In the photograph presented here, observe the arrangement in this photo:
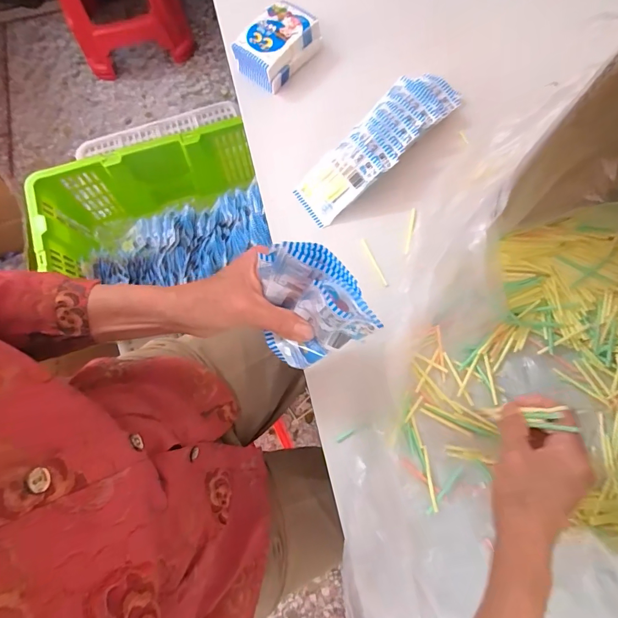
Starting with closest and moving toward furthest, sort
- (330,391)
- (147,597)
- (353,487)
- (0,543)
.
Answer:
1. (0,543)
2. (147,597)
3. (353,487)
4. (330,391)

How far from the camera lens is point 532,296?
444 mm

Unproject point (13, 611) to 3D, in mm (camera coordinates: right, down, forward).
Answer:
(-139, 142, 182)

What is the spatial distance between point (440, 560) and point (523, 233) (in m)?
0.36

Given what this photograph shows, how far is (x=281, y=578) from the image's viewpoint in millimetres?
475

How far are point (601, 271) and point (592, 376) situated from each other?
0.12 metres

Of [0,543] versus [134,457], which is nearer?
[0,543]

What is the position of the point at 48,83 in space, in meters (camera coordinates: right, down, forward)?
(-0.909, -0.787, 1.358)

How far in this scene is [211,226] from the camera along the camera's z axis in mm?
797

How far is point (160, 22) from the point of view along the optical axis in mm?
1224

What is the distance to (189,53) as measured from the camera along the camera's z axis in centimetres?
135.7

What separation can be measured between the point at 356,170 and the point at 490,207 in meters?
0.17

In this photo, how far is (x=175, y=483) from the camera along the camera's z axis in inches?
13.81

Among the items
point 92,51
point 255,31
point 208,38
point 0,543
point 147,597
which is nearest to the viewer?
point 0,543

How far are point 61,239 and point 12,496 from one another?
2.223 feet

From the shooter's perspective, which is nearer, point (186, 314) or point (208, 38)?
point (186, 314)

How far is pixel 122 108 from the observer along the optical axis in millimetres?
1339

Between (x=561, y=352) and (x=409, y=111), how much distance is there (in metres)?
0.34

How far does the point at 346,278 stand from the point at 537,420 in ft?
0.72

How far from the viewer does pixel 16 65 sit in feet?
4.48

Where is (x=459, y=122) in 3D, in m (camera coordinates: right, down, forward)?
(0.206, -0.255, 0.532)

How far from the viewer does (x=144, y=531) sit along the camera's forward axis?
26.3 centimetres

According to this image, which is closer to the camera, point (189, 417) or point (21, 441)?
point (21, 441)
